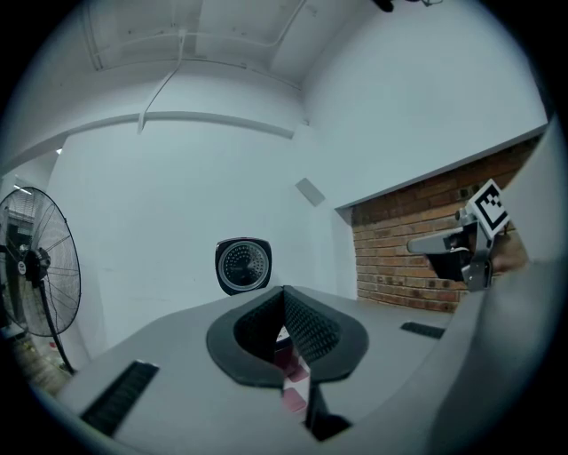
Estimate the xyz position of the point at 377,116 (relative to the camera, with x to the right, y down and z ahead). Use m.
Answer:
(0.546, -0.620, 0.546)

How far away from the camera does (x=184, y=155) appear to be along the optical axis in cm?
68.5

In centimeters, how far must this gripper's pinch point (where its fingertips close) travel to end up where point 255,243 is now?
51.3

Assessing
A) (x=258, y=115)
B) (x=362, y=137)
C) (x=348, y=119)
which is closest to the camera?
(x=362, y=137)

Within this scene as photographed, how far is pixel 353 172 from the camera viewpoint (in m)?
0.74

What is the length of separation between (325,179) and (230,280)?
2.891ft

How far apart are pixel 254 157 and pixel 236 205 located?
0.39 meters

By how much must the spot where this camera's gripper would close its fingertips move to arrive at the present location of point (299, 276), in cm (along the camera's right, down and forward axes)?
(10.8, 30.8, 77.3)

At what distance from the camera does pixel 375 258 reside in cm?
75.3

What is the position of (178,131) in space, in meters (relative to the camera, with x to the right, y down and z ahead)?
(-0.723, -0.646, 0.679)

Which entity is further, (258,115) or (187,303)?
(258,115)

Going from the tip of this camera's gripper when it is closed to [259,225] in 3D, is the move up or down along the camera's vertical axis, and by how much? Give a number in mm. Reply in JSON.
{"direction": "up", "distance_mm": 49}

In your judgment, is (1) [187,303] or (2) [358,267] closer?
(1) [187,303]

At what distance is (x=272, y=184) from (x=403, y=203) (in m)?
0.83

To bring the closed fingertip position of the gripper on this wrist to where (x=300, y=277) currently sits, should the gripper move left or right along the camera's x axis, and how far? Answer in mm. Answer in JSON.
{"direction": "right", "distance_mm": 115}

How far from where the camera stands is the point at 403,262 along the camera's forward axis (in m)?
0.59

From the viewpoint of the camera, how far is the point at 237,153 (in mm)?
844

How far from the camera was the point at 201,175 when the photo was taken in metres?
0.72

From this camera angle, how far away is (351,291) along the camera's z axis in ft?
2.77

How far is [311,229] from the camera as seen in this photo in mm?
992

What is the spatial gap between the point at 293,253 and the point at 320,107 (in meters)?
1.30

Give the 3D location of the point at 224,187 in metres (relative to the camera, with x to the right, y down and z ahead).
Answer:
(-0.356, -0.226, 0.774)

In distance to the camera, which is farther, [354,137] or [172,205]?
[354,137]

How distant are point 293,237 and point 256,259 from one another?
368 millimetres

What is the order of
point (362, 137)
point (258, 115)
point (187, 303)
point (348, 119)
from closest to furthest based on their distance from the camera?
1. point (187, 303)
2. point (362, 137)
3. point (348, 119)
4. point (258, 115)

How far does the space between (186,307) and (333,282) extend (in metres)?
0.91

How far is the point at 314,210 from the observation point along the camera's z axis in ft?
3.38
